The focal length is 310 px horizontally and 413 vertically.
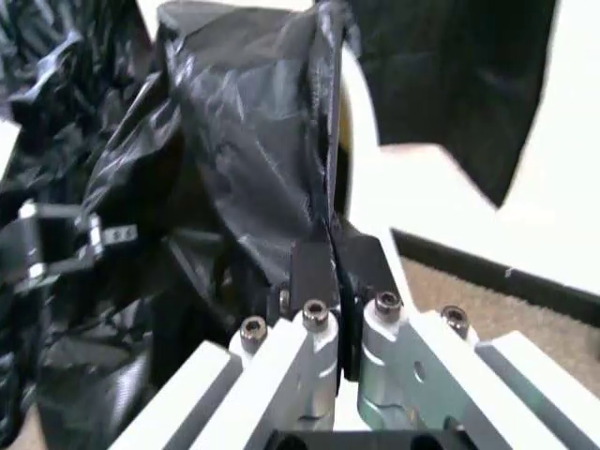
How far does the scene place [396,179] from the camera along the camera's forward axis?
1.846 feet

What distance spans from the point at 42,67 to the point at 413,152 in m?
0.720

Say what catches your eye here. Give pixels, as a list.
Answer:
- garbage bag (234, 140)

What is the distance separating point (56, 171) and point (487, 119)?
0.778 meters

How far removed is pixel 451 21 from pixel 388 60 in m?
0.083

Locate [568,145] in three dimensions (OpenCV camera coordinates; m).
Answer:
(0.351, -0.078, 0.388)

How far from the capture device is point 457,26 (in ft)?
1.197

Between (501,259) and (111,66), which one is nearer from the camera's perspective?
(501,259)

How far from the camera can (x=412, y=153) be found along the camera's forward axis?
1.696 ft

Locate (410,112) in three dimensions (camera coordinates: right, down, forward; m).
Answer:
(0.171, -0.130, 0.458)

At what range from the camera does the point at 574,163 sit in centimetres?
39.6

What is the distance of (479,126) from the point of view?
1.264 feet

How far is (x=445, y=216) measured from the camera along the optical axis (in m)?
0.547

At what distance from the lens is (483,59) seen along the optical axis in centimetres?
35.1

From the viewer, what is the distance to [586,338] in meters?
0.489

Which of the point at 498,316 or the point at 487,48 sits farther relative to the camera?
the point at 498,316

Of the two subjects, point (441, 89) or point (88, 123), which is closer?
point (441, 89)

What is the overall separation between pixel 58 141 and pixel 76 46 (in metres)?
0.151
